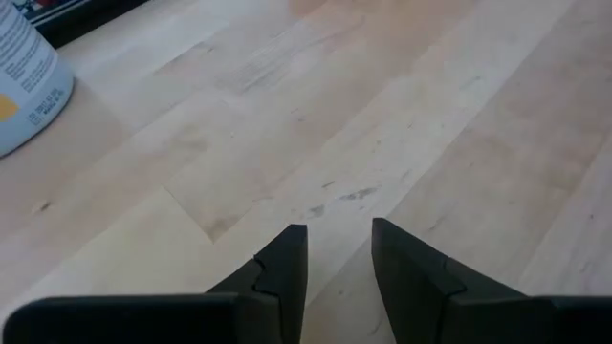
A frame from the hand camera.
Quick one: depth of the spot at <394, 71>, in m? 0.177 meters
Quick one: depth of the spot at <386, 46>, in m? 0.191 meters
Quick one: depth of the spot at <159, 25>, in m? 0.256 meters
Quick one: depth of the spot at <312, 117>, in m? 0.165 meters
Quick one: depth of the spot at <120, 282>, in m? 0.127 meters
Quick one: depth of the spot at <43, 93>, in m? 0.193 meters
